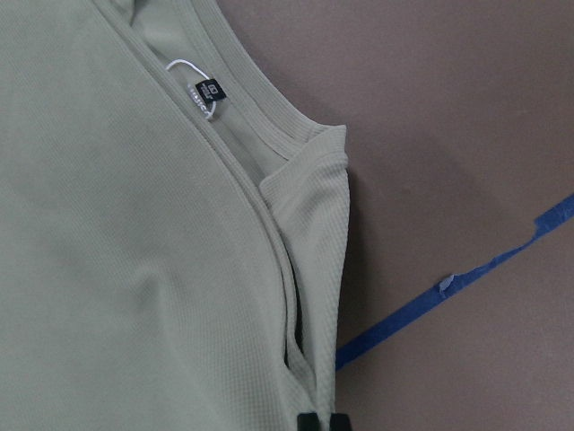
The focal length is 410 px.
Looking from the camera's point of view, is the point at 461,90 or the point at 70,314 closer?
the point at 461,90

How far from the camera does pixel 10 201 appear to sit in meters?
0.287

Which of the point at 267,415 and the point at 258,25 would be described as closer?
the point at 267,415

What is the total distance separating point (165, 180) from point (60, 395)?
0.154m

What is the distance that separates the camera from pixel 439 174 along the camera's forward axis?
9.28 inches

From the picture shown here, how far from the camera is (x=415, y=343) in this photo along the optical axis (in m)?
0.235

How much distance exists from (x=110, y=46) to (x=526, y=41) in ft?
0.834

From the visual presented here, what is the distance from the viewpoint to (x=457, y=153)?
0.234 metres

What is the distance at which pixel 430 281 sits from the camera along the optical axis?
0.770 ft

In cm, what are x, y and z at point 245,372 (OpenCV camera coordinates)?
(-2.0, 7.3, 19.1)

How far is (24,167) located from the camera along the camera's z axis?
0.284 metres

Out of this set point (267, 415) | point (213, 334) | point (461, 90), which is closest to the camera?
point (267, 415)

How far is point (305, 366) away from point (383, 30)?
192 mm

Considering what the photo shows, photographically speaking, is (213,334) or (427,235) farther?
(427,235)

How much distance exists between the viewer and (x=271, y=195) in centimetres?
22.7

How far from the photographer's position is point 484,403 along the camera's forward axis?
228 mm

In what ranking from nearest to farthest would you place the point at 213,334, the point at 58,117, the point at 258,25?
1. the point at 213,334
2. the point at 258,25
3. the point at 58,117

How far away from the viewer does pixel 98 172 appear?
0.888 feet

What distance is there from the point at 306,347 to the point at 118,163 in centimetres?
17.4

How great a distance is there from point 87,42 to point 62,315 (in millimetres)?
182

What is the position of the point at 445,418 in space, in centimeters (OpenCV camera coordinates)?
(8.8, 11.4, 23.1)

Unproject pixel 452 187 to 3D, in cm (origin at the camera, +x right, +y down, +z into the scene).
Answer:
(9.3, -1.5, 23.4)

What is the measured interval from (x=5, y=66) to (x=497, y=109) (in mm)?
325
